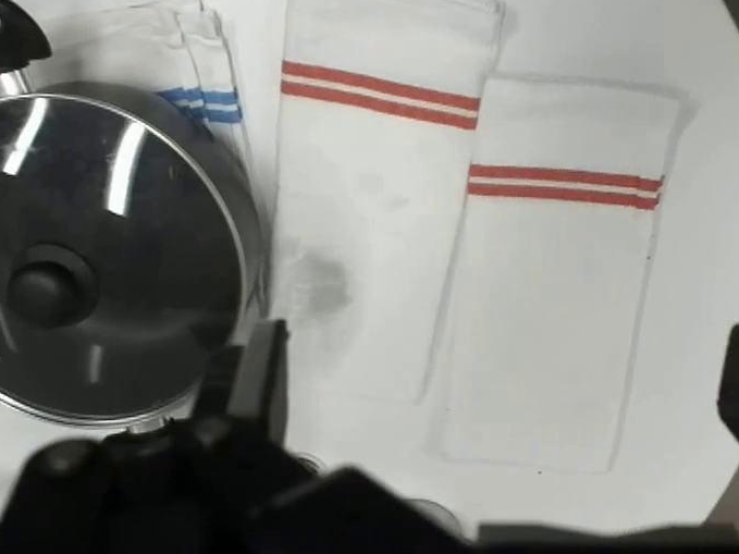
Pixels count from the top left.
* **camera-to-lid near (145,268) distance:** 0.54 m
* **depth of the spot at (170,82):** 0.59 m
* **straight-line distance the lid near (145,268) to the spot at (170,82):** 0.15 m
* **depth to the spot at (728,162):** 0.60 m
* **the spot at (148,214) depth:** 0.52 m
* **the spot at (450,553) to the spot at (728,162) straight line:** 0.58 m
